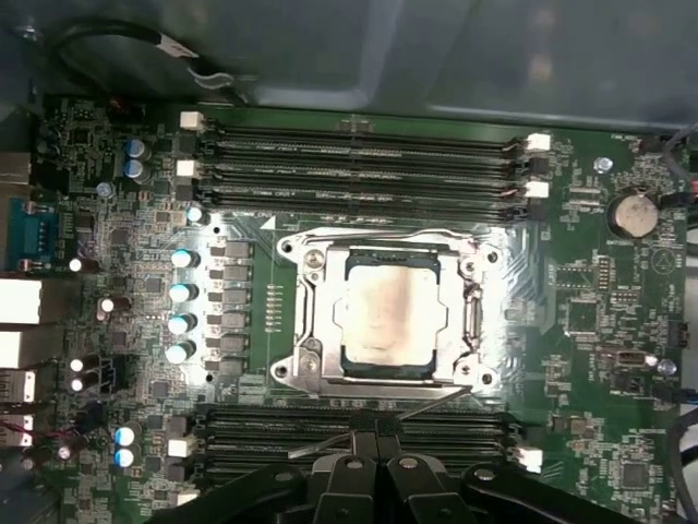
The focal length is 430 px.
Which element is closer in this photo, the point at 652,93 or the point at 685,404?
the point at 652,93

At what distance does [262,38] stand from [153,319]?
0.13 meters

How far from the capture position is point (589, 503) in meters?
0.10

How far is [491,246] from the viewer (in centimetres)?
20.3

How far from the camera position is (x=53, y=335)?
184mm

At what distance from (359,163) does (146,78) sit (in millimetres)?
96

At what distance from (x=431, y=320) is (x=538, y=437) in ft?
0.22

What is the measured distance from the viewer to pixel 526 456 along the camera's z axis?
18.4 centimetres

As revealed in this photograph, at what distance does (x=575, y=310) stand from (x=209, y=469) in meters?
0.18

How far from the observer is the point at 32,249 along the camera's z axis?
0.597ft

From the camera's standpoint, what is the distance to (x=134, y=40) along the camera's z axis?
147 mm

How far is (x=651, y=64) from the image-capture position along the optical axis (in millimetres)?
149

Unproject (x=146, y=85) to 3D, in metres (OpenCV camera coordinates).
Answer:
(-0.085, -0.078, 0.183)

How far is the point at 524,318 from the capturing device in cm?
20.4

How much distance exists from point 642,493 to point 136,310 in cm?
25.4

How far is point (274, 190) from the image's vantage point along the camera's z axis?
7.77 inches

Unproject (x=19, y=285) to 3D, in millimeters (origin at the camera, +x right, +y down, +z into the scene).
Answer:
(-125, 7, 163)

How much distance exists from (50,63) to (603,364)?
26.3 centimetres

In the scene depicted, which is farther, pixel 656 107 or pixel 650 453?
pixel 650 453

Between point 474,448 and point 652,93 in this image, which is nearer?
point 652,93

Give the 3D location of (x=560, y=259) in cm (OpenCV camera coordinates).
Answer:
(10.1, -0.4, 20.5)
